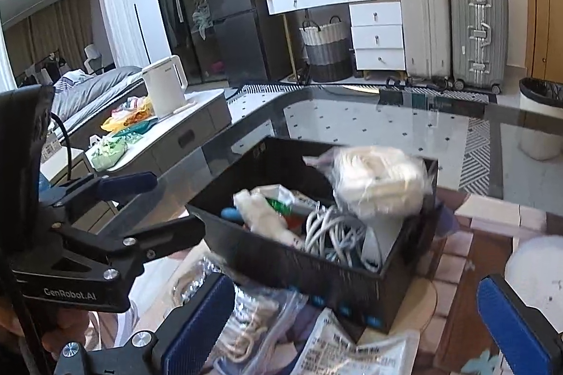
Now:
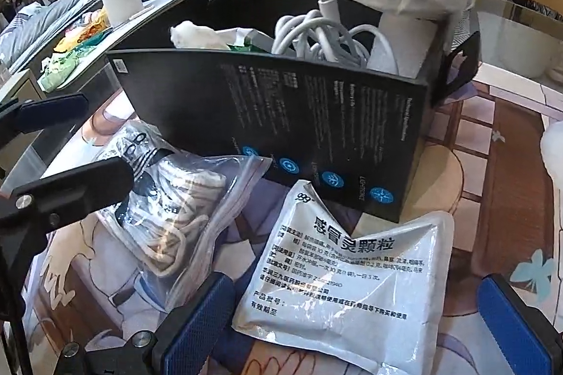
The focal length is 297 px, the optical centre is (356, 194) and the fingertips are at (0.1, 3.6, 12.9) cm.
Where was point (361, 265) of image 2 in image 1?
[361, 361]
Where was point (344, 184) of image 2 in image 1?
[351, 314]
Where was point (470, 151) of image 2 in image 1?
[445, 281]
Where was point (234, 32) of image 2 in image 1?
[277, 189]
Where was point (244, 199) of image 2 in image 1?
[291, 320]
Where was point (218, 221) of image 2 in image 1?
[275, 332]
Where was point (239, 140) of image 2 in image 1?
[286, 281]
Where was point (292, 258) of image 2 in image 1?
[320, 356]
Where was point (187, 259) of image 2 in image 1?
[254, 353]
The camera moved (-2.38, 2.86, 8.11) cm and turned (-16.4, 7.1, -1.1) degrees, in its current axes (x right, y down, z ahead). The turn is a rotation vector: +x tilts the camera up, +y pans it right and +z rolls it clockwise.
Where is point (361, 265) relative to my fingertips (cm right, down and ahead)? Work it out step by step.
Match in image 1: (361, 361)
Lens distortion: large, but it mostly cancels out here
Corrected for the turn = (361, 361) rotated by (16.4, -7.1, 1.1) degrees = (323, 263)
Parallax in x = 323 - 361 = -38 px
Pixels from centre = 323 - 356 = -33 px
Depth = (focal length * move right - pixels from centre * move ahead) / parallax = (297 * (-2.38) - (-33) * 8.11) / (-38) = (-706.86 - (-267.63)) / (-38) = -439.23 / (-38) = 11.6 cm
Right of the camera = (x - centre x) * depth / focal length = (361 - 356) * 11.6 / 297 = 0.2 cm
Down from the camera = (y - centre y) * depth / focal length = (265 - 194) * 11.6 / 297 = 2.8 cm
From the fingertips = (right, down, depth) - fingertips = (0.2, 2.8, 11.6) - (0.1, 3.6, 12.9) = (0.1, -0.8, -1.3) cm
Between the fingers? maybe
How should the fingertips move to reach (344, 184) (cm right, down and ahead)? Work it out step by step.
Match in image 1: (351, 314)
Lens distortion: too large to triangulate
Depth ≈ 12.4 cm
Right of the camera = (x - centre x) * depth / focal length = (344 - 356) * 12.4 / 297 = -0.5 cm
Down from the camera = (y - centre y) * depth / focal length = (184 - 194) * 12.4 / 297 = -0.4 cm
From the fingertips = (right, down, depth) - fingertips = (-0.5, -0.4, 12.4) - (0.1, 3.6, 12.9) = (-0.6, -4.0, -0.5) cm
Between the fingers? no
